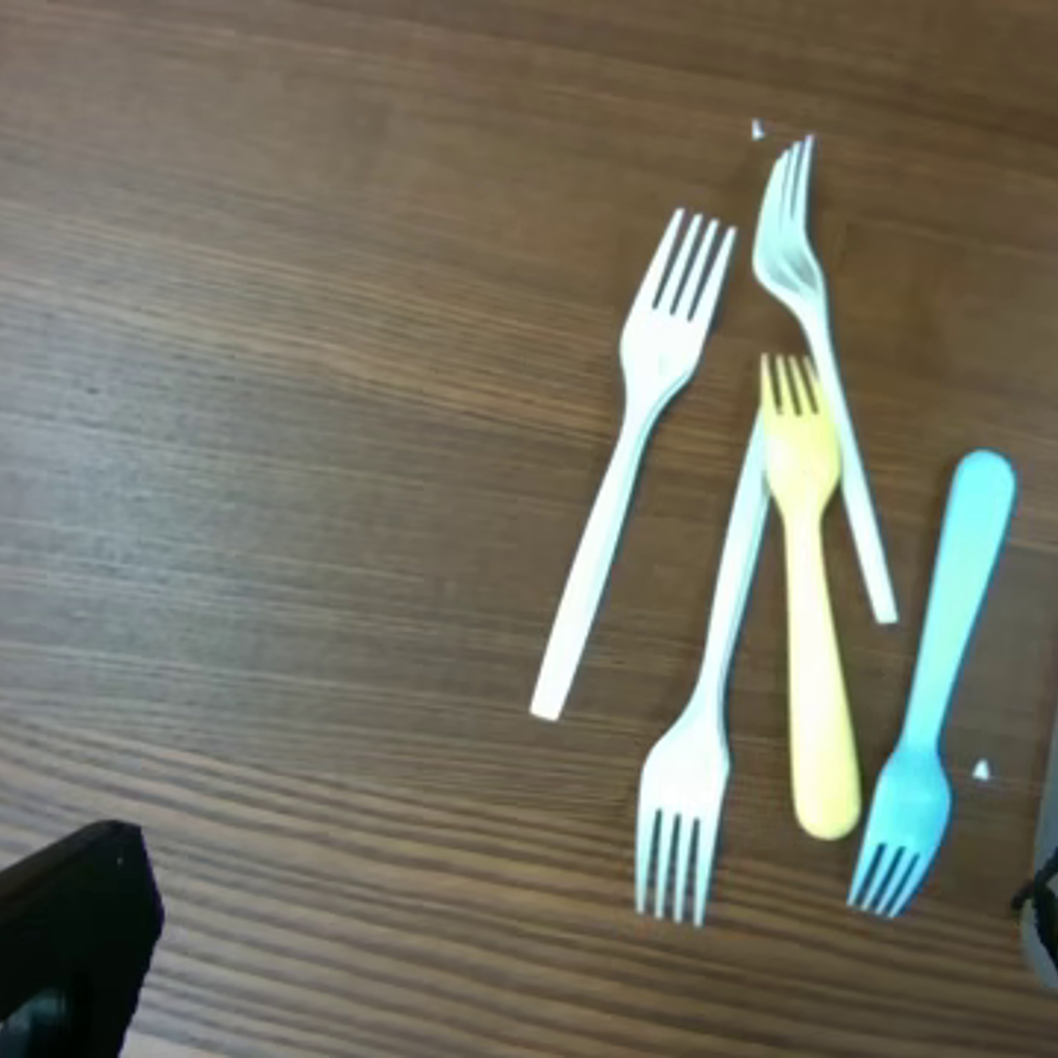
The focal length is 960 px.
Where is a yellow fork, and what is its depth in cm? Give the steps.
Pixel: (797, 424)
Opposite edges: (795, 360), (833, 838)
Size in pixels = sqrt((833 - 795)^2 + (838 - 360)^2) = 480 px
Real size ≈ 15.6 cm
Distance from the camera = focal length * real size / size in pixels = 960 * 15.6 / 480 = 31.2 cm
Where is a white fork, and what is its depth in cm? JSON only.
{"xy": [665, 324], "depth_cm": 32.0}
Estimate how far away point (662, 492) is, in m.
0.314
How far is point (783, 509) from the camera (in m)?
0.314
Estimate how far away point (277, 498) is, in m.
0.302
